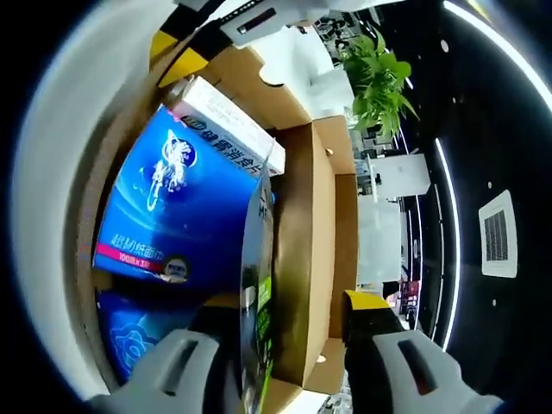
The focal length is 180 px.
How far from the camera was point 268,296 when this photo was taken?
132 mm

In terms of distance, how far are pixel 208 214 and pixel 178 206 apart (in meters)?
0.022

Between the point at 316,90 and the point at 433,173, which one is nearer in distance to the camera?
the point at 316,90

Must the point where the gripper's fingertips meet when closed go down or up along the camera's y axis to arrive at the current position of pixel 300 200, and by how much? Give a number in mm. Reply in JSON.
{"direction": "up", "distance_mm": 65}

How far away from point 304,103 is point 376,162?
520.6cm

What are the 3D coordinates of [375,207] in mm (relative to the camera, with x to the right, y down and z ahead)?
(496, -18, 962)

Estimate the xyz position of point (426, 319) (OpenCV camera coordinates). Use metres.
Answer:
(3.834, 3.044, 3.271)

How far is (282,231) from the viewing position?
0.165m

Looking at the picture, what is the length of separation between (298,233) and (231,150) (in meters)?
0.091

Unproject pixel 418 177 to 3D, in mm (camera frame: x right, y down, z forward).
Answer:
(3723, -956, 4199)

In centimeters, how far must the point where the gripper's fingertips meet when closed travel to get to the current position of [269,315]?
4.2

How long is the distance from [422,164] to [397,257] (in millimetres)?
4925

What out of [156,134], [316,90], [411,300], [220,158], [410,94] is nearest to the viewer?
[156,134]

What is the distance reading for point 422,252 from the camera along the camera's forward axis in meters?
3.973

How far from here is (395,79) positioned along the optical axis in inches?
14.86

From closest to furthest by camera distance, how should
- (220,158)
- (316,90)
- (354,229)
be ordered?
(220,158) < (354,229) < (316,90)

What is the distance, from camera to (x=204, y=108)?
95mm

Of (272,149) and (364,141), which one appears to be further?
(364,141)

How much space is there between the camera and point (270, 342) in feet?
0.424

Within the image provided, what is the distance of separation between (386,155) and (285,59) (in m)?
5.342

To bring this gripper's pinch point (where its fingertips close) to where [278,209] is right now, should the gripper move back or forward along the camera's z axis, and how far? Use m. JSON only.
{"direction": "forward", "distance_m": 0.045}

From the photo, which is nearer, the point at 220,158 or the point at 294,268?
the point at 220,158

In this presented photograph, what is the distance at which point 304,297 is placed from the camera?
14.3 cm

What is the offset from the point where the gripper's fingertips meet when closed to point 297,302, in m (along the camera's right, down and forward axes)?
(-0.004, 0.024, 0.016)

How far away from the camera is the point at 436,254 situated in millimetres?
3514

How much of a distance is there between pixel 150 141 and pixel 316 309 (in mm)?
193

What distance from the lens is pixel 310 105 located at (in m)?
0.470
